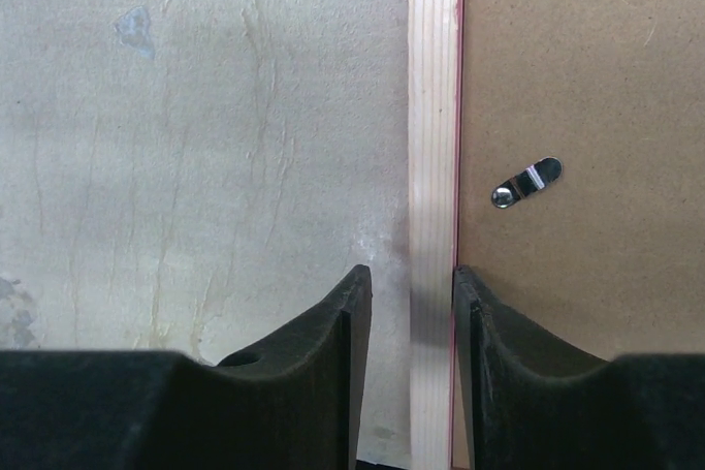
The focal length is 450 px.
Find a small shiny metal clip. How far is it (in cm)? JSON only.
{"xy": [524, 181], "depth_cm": 14.3}
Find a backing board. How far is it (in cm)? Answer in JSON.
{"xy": [673, 129], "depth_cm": 12.9}
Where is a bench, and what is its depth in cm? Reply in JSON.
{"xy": [178, 160], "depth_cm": 17.7}
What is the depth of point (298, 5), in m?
0.150
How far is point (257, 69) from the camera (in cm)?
15.9
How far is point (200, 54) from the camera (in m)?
0.162
